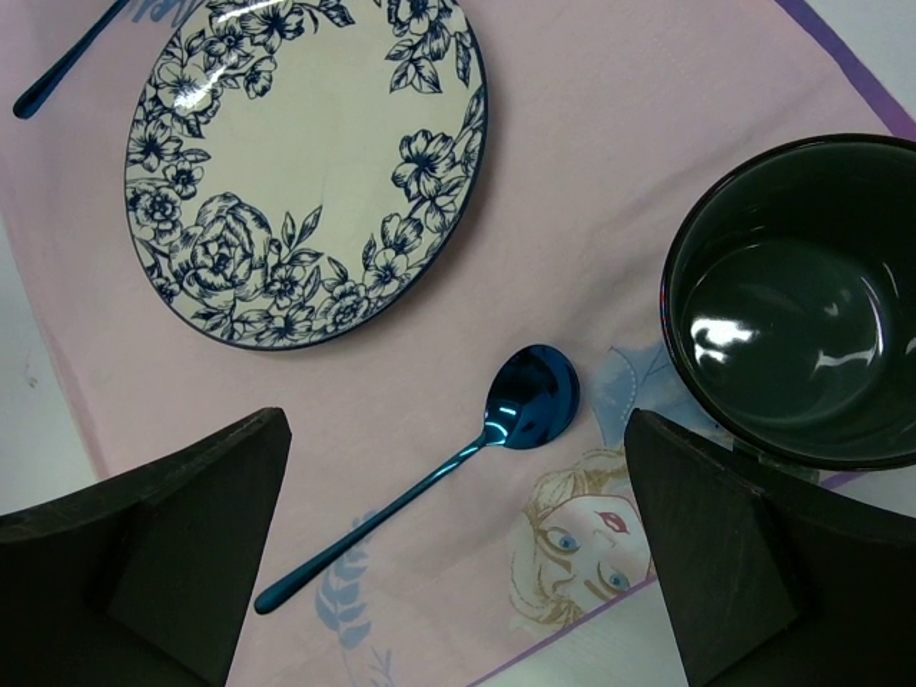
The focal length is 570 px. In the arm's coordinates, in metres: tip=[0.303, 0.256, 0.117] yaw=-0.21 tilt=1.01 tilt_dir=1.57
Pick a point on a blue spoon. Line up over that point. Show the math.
Blue spoon: at (530, 401)
Going straight down, the gripper lands at: (527, 415)
Offset right in the picture ≈ 0.002 m
Offset up in the picture ≈ 0.006 m
Picture right, in the arm's axes = (cos(yaw), sin(yaw)) = (cos(-0.21), sin(-0.21)) = (0.978, -0.208)
Picture up, in the arm's axes = (-sin(yaw), cos(yaw)) = (0.208, 0.978)
Move = offset right * picture right + offset up * picture up = 0.002 * (0.978, -0.208) + 0.006 * (0.208, 0.978) = (0.003, 0.005) m
New position = tip + move = (0.303, 0.256) + (0.003, 0.005) = (0.306, 0.261) m
Distance to move = sqrt(0.003^2 + 0.005^2) = 0.006 m
Lined up to begin with (within 0.02 m)? 0.006 < 0.02, so yes
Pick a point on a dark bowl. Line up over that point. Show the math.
Dark bowl: at (785, 301)
Going straight down, the gripper lands at: (527, 415)
Offset right in the picture ≈ 0.101 m
Offset up in the picture ≈ 0.044 m
Picture right, in the arm's axes = (cos(yaw), sin(yaw)) = (cos(-0.21), sin(-0.21)) = (0.978, -0.208)
Picture up, in the arm's axes = (-sin(yaw), cos(yaw)) = (0.208, 0.978)
Move = offset right * picture right + offset up * picture up = 0.101 * (0.978, -0.208) + 0.044 * (0.208, 0.978) = (0.108, 0.022) m
New position = tip + move = (0.303, 0.256) + (0.108, 0.022) = (0.411, 0.278) m
Distance to move = sqrt(0.108^2 + 0.022^2) = 0.110 m
Lined up to begin with (within 0.02 m)? 0.110 >= 0.02, so no
